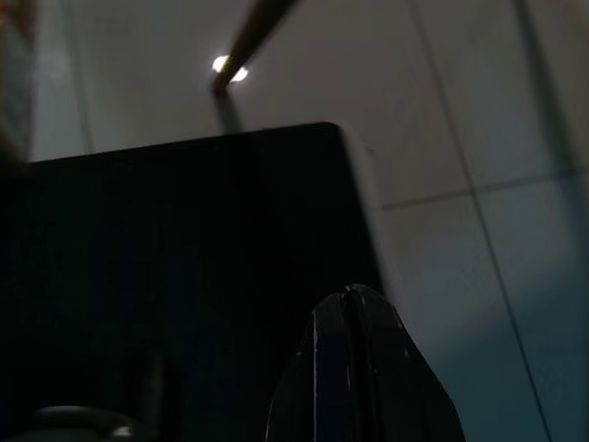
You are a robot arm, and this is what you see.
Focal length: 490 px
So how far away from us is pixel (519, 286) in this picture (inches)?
The depth is 30.9 inches.
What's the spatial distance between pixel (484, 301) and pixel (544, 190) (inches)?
roughly 9.5 inches
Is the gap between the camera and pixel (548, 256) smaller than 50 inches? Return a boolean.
true
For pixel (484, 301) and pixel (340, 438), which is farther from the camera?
Farther: pixel (484, 301)
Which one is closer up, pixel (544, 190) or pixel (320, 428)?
Pixel (320, 428), I think.
